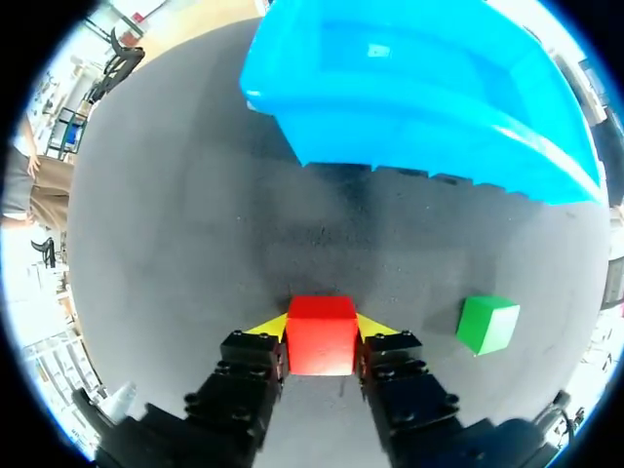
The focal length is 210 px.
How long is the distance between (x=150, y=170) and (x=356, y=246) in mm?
166

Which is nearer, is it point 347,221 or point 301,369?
point 301,369

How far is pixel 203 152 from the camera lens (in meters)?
0.11

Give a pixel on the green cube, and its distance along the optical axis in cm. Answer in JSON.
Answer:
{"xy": [487, 324], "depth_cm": 7.7}

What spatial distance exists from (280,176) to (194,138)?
76mm

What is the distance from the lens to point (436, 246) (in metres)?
0.10

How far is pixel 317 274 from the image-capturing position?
108mm

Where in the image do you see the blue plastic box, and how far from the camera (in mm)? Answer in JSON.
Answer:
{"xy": [420, 88], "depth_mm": 34}

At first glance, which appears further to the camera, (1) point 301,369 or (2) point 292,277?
(2) point 292,277

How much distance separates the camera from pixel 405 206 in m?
0.10

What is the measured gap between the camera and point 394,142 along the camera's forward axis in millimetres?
68

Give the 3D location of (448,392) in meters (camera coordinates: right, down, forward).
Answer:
(0.101, 0.122, 0.104)

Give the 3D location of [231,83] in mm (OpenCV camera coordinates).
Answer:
(-67, -116, 110)

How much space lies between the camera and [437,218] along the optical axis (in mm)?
102

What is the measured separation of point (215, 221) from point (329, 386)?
0.13m

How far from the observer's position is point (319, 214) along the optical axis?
0.11 m

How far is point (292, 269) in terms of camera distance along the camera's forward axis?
0.357 feet

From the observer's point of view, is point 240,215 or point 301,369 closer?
point 301,369

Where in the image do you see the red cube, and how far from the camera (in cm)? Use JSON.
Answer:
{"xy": [320, 334], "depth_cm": 8.2}

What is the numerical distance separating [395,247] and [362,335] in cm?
4.9
